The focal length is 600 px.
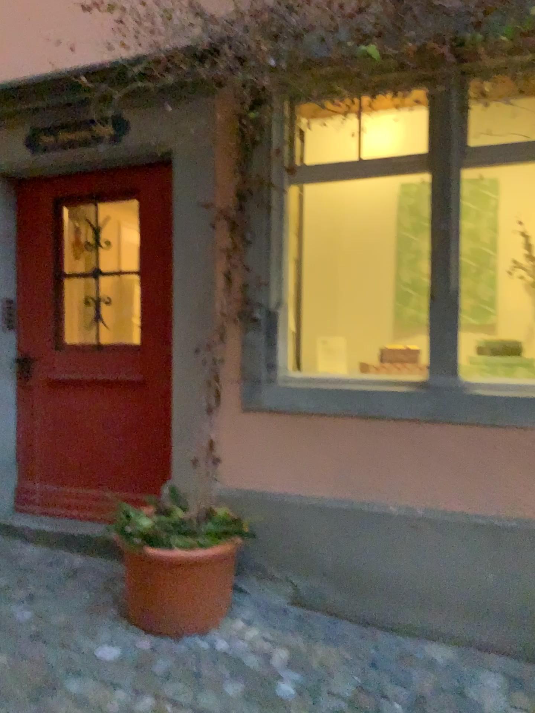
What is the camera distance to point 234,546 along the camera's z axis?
2.47m

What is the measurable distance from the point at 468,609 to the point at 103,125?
106 inches

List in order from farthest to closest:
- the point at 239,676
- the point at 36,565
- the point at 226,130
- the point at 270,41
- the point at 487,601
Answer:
the point at 36,565 → the point at 226,130 → the point at 270,41 → the point at 487,601 → the point at 239,676

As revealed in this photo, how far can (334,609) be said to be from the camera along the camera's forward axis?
253 centimetres

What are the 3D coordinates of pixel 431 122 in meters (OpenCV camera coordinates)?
(0.70, -0.96, 2.54)

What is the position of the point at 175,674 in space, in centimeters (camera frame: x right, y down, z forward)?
(-31, 112, 206)

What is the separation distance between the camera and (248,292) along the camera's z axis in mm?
2715

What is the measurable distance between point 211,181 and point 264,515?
5.06 feet

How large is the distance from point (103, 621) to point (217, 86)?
2265 millimetres

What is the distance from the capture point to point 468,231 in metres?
3.06

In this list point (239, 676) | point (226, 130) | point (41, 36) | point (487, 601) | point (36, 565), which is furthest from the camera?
point (41, 36)

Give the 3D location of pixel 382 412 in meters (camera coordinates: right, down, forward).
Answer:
(0.49, 0.27, 2.52)

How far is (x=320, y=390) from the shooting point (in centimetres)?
260

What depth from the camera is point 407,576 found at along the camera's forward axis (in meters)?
2.46

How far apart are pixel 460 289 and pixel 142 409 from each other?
169 centimetres

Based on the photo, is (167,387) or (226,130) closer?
(226,130)

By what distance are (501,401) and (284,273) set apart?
114 cm

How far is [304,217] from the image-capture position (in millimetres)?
3482

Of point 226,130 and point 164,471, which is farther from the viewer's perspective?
point 164,471

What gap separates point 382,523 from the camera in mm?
2490

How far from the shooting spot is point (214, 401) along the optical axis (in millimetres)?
2748

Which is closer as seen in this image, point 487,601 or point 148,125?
point 487,601

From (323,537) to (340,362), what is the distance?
1068 millimetres
